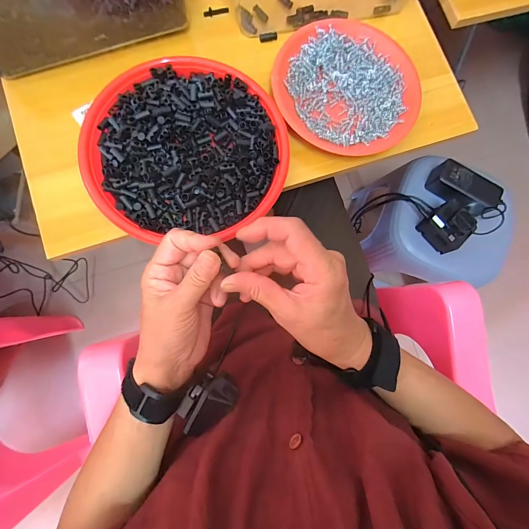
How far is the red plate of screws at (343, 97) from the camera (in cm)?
39.4
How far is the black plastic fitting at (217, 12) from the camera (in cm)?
41.0
